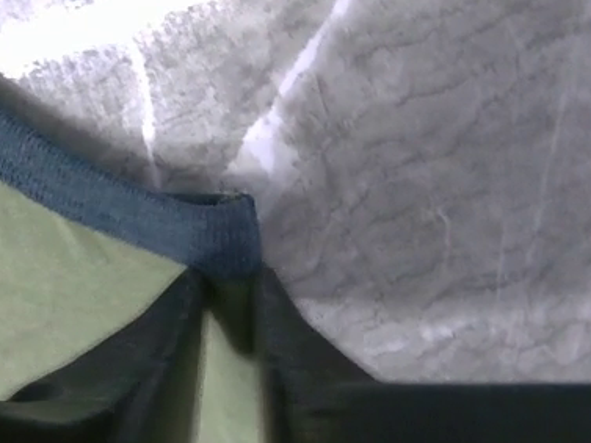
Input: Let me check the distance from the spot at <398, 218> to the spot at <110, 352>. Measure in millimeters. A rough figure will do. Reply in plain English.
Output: Measured in 3D, the distance from the spot at <398, 218> to the spot at <110, 352> is 75 mm.
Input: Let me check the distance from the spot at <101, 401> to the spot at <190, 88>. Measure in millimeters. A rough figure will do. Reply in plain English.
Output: Measured in 3D, the distance from the spot at <101, 401> to the spot at <190, 88> is 83 mm.
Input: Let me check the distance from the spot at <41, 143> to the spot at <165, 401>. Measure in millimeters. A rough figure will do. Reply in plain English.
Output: Measured in 3D, the distance from the spot at <41, 143> to the spot at <165, 401> is 84 mm.
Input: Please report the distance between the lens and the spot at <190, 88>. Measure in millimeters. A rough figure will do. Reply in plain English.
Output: The spot at <190, 88> sits 134 mm from the camera.
